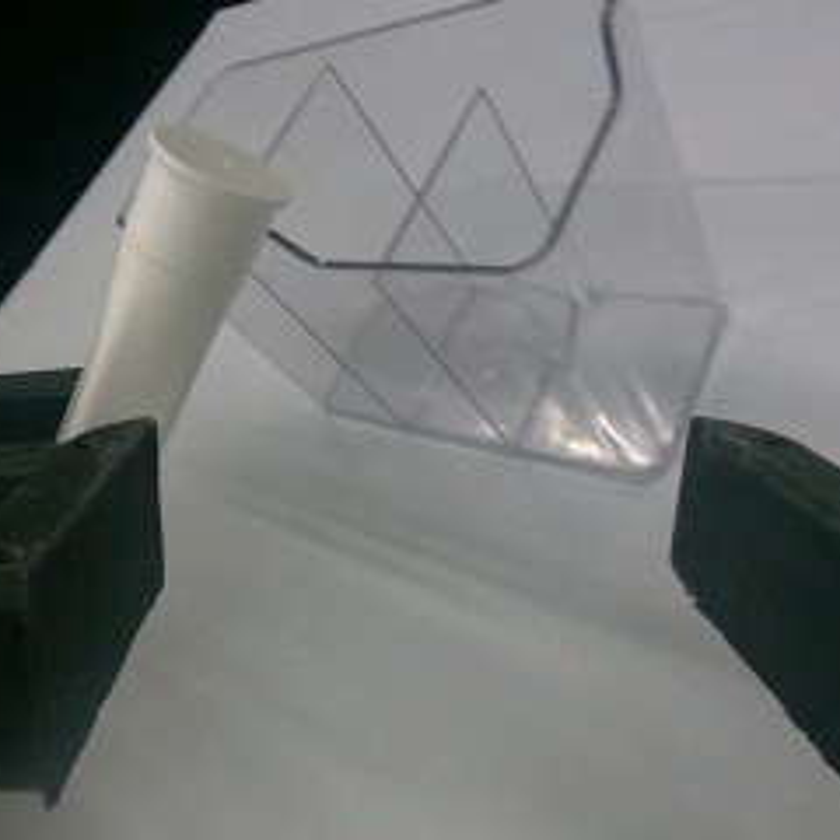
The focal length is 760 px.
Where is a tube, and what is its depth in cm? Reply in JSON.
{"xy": [176, 299], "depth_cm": 13.4}
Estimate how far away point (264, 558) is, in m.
0.255
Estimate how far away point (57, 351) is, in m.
0.414
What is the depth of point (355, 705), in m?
0.208
